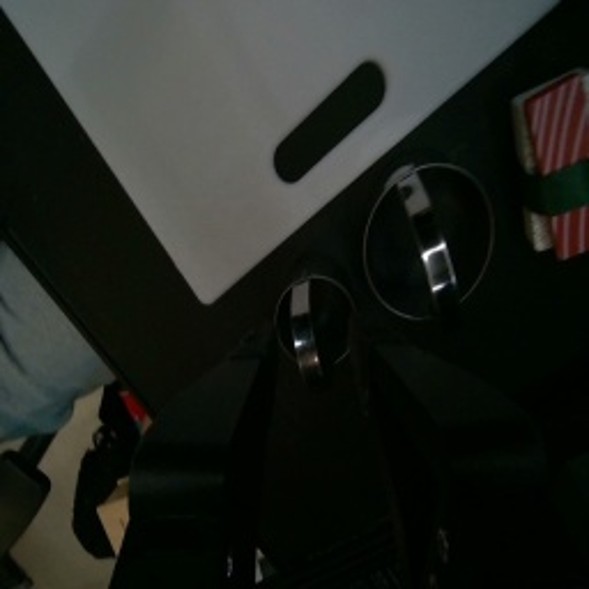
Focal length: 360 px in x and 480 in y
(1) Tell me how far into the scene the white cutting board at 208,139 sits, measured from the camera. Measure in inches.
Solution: 9.9 in or so.
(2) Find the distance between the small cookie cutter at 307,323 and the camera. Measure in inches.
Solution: It's 8.6 in away.
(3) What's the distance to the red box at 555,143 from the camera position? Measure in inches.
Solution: 7.7 in from the camera.
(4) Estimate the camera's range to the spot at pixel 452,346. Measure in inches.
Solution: Maybe 11.1 in.
